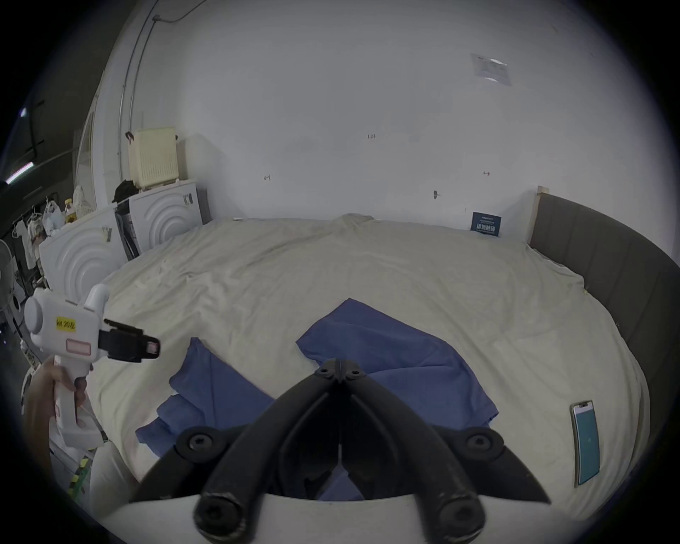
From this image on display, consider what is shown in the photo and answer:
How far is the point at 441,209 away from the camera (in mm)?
932

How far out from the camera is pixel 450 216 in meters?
0.93

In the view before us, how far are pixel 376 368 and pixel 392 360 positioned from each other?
2.9 cm

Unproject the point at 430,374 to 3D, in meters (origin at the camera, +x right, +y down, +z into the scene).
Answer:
(0.138, 0.155, 0.262)

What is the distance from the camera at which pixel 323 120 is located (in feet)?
2.88

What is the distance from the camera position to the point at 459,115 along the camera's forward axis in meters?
0.68

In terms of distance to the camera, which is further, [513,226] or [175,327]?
[513,226]

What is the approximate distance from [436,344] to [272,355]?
27.7 cm

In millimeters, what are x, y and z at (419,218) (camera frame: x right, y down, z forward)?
(419, -284, 990)

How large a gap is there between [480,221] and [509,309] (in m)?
0.73

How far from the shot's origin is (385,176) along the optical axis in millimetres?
945

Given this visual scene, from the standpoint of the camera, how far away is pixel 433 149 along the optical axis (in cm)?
80.8

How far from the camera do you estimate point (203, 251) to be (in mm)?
681

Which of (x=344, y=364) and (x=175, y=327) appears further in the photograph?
(x=175, y=327)

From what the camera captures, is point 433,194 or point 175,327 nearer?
point 175,327

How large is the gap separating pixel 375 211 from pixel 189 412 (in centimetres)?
108.5

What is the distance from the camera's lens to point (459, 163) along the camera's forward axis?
0.80 metres
